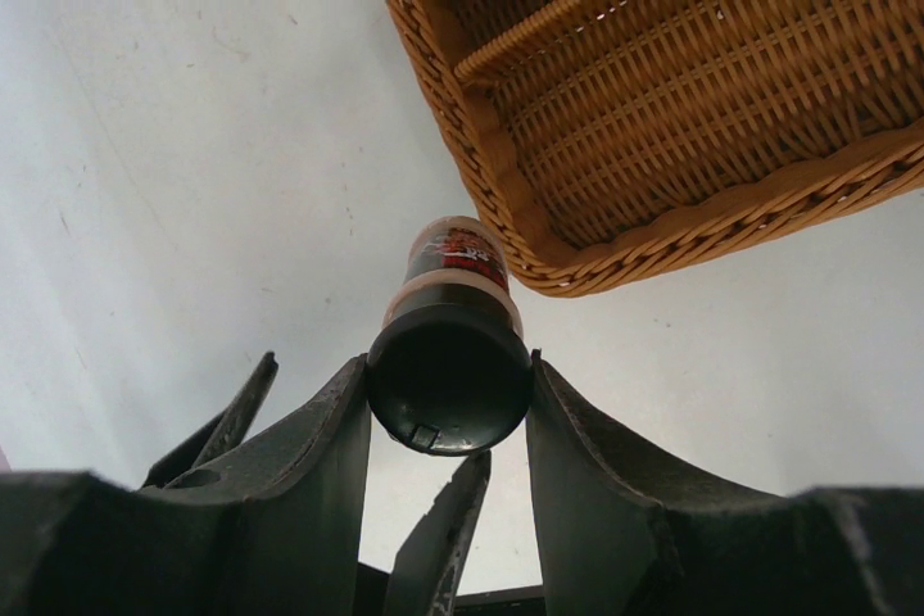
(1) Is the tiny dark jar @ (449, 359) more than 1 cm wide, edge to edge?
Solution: Yes
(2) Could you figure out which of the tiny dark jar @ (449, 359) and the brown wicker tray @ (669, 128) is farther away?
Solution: The brown wicker tray
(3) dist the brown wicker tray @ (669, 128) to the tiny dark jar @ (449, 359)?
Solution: 21.9 cm
